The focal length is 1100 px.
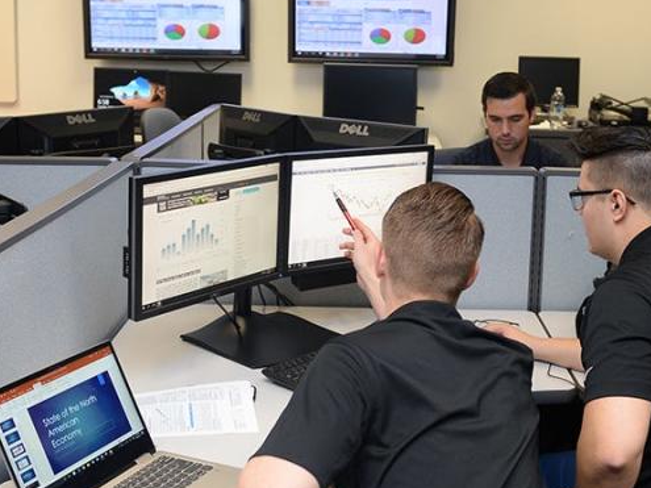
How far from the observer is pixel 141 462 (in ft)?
5.84

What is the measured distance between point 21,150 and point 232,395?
1.23 metres

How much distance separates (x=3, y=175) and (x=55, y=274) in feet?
2.52

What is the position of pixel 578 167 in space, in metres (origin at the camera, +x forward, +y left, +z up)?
(2.84, -0.66, 0.20)

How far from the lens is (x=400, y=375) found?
142 cm

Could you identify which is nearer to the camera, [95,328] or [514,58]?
[95,328]

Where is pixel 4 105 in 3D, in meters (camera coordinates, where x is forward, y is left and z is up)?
(5.70, 1.63, 0.70)

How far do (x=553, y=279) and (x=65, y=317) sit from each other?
1.24 metres

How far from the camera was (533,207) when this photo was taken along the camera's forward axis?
2700mm

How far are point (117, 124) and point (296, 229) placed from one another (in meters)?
0.96

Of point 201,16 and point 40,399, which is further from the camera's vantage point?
point 201,16

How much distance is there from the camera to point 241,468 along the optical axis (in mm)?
1786

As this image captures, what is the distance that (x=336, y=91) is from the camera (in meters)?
5.39

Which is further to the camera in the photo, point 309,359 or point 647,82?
point 647,82

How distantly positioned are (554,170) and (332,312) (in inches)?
25.5

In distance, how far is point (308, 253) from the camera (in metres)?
2.54

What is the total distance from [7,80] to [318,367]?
15.1 feet

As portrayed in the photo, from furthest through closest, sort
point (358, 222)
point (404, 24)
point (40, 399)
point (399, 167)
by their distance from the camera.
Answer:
point (404, 24) → point (399, 167) → point (358, 222) → point (40, 399)

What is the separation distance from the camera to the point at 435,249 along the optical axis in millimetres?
1555

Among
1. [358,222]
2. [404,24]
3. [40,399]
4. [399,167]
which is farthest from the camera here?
[404,24]

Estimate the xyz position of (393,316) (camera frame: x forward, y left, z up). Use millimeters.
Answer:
(1523, -95, -101)

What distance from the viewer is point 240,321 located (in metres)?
2.52

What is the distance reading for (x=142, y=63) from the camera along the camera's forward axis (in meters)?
5.62
